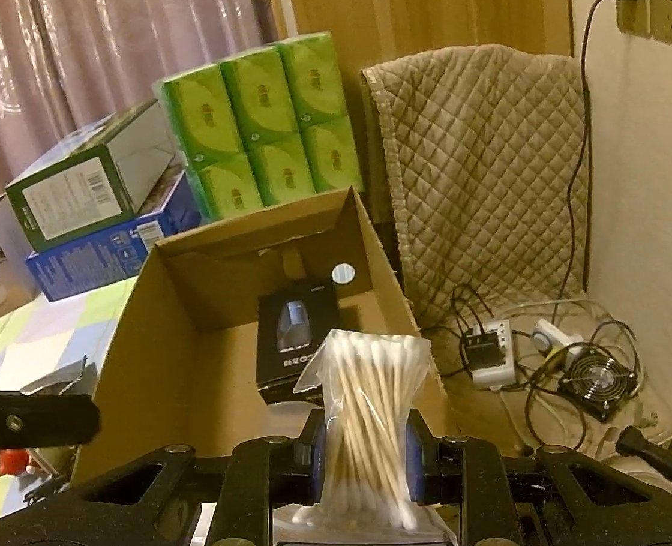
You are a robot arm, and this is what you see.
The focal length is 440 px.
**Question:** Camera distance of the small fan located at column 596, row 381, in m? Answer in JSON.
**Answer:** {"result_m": 0.655}

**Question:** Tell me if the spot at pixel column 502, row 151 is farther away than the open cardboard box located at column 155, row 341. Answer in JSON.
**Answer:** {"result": true}

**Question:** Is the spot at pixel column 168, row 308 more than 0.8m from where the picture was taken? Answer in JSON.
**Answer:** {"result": false}

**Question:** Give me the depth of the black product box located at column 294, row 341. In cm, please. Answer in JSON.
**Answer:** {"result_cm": 39.4}

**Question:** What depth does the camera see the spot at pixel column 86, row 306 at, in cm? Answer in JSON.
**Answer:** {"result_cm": 62.6}

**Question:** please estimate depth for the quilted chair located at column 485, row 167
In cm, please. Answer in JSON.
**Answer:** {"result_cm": 75.4}

